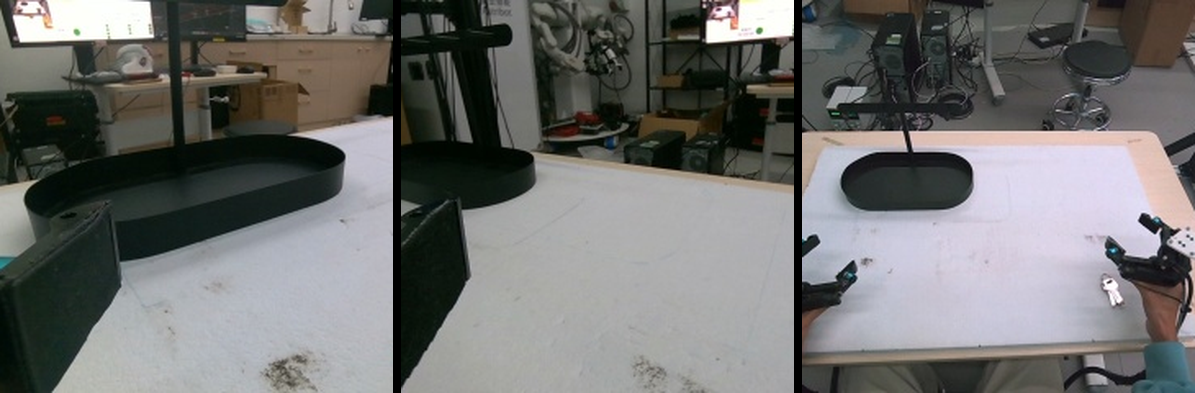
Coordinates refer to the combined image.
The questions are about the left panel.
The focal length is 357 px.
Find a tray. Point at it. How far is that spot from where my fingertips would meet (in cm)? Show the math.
Where the fingertips would meet: at (282, 219), depth ≈ 11.4 cm
Tray: at (192, 192), depth ≈ 35.2 cm
Ahead = object depth − fingertip depth = 35.2 − 11.4 = 23.8 cm
Right of the fingertips ≈ -6.9 cm
Down from the fingertips ≈ -1.2 cm
Distance = √(ahead² + right² + down²) = √(23.8² + (-6.9)² + (-1.2)²) = 24.8 cm
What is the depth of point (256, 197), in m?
0.278
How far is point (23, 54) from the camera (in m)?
2.441
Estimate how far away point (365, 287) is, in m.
0.213
